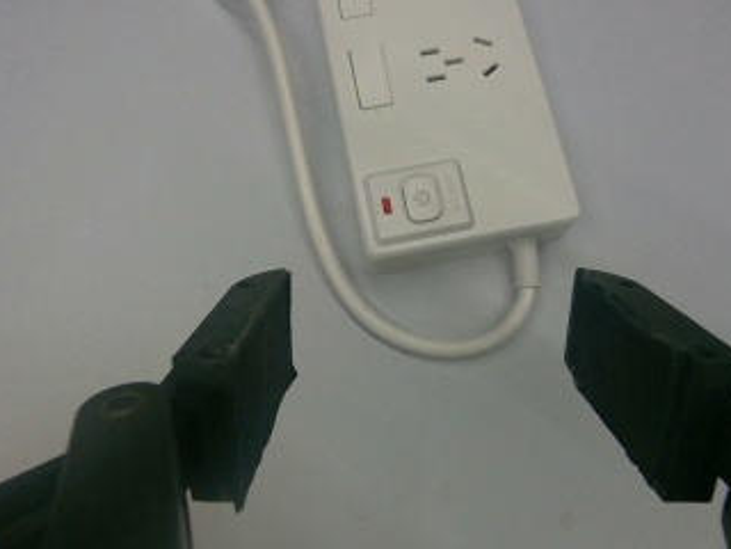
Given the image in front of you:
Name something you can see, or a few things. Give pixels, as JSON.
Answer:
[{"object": "looped white cord", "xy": [405, 328]}]

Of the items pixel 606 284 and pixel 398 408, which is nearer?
pixel 606 284

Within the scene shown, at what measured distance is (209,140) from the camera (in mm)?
229

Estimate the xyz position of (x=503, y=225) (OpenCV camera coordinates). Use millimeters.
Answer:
(52, -18, 185)

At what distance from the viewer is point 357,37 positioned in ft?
0.688

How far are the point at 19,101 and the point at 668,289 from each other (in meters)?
0.306

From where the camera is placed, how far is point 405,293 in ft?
0.673

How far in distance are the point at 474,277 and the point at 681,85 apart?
0.444 ft

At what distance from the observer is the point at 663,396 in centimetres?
7.0

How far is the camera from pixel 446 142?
194 mm

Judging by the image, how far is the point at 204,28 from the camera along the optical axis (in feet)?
0.800

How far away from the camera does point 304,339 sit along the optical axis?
0.671ft

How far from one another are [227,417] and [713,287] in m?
0.210

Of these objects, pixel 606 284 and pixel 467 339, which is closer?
pixel 606 284

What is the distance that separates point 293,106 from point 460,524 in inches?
7.25

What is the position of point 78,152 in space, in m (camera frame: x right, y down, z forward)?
(-0.132, -0.056, 0.232)

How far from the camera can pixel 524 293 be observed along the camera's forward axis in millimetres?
192

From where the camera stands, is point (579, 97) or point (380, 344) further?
point (579, 97)
